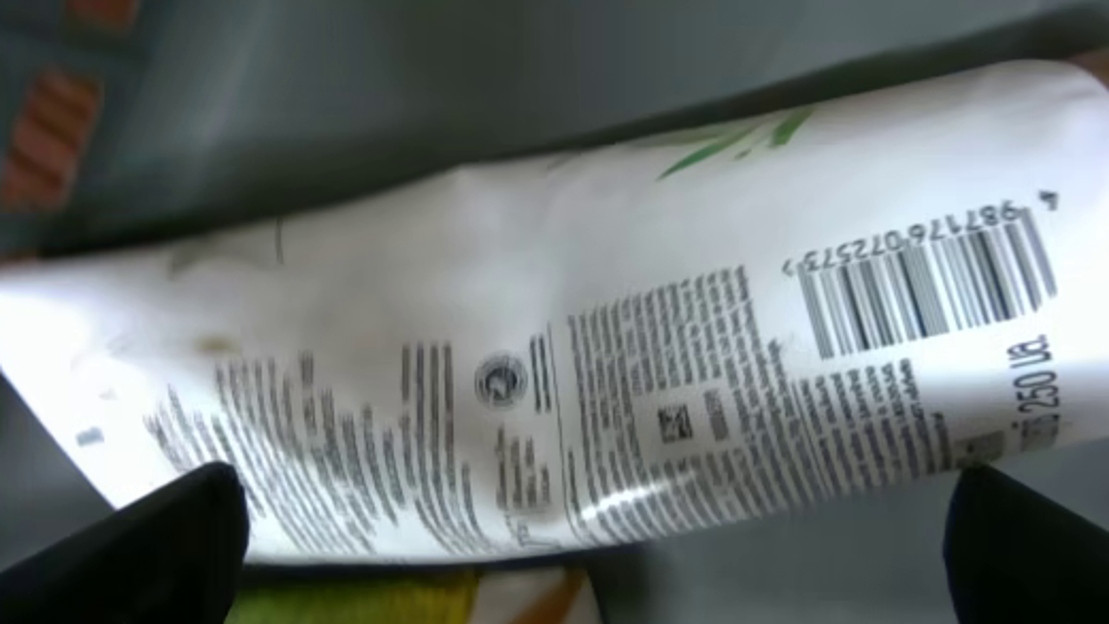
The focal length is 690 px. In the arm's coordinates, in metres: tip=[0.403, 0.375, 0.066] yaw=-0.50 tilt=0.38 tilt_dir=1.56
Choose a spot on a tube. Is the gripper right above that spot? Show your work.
Tube: at (697, 329)
Going straight down, the gripper lands at: (586, 479)
Error right in the picture ≈ 0.016 m
Error up in the picture ≈ 0.023 m
Picture right, in the arm's axes = (cos(yaw), sin(yaw)) = (cos(-0.50), sin(-0.50)) = (0.878, -0.479)
Picture up, in the arm's axes = (-sin(yaw), cos(yaw)) = (0.479, 0.878)
Move = error right × picture right + error up × picture up = 0.016 × (0.878, -0.479) + 0.023 × (0.479, 0.878) = (0.025, 0.013) m
Target = tip + move = (0.403, 0.375) + (0.025, 0.013) = (0.428, 0.388) m
Length of the move = √(0.025² + 0.013²) = 0.028 m
Lined up (within 0.02 m)? 0.028 ≥ 0.02, so no
